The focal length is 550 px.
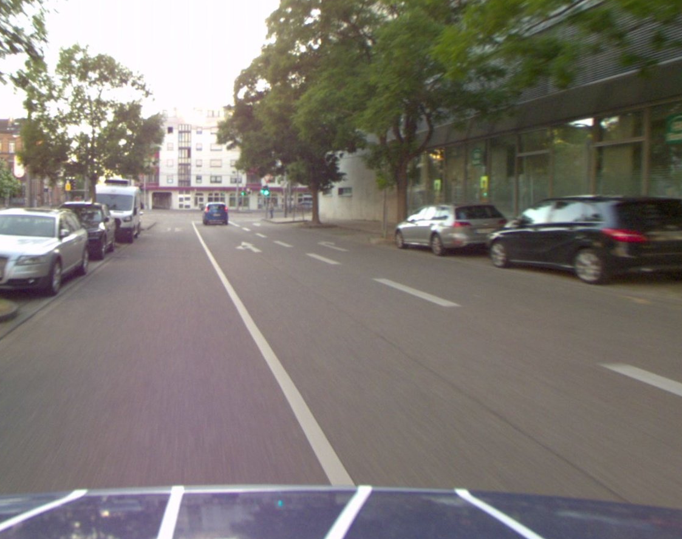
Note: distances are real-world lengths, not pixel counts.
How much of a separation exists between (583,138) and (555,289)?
371 inches

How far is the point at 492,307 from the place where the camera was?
960 centimetres

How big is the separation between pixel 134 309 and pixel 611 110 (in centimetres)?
1469

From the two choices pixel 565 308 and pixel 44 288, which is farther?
pixel 565 308

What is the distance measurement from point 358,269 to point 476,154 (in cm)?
1231

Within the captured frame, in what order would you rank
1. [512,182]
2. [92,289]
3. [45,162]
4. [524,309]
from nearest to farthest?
[524,309] < [92,289] < [45,162] < [512,182]

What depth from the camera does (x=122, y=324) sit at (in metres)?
7.41

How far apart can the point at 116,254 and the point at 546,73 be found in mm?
12996

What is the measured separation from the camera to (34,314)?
25.2 ft

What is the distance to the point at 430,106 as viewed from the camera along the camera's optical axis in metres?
18.4

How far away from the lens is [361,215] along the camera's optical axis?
122ft

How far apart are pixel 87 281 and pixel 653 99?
14316mm

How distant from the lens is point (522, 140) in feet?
71.8

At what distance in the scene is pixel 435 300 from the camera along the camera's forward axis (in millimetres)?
10061

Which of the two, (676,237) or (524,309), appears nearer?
(524,309)

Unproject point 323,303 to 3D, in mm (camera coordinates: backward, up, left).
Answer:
(-9461, -543, 386)

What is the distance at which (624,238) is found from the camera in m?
10.8

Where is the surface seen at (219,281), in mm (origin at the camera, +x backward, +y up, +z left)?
(-11693, -283, 2641)

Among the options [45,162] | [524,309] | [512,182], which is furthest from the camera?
[512,182]

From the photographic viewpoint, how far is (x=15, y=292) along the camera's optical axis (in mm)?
7604

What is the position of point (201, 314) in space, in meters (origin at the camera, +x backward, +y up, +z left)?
(-8.19, -0.70, 2.13)

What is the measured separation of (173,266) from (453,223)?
24.6 feet
